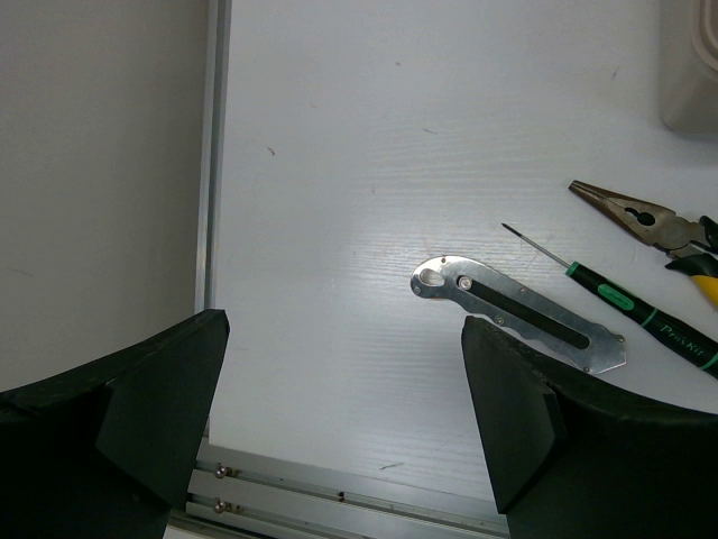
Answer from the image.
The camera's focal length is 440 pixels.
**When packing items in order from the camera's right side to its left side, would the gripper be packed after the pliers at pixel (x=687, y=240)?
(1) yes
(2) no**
1

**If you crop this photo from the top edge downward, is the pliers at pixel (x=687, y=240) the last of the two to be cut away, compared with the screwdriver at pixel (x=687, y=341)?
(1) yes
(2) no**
2

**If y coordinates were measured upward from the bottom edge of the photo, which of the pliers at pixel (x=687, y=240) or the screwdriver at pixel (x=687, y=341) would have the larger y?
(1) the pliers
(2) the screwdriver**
1

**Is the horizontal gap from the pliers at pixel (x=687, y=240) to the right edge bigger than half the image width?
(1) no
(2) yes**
1

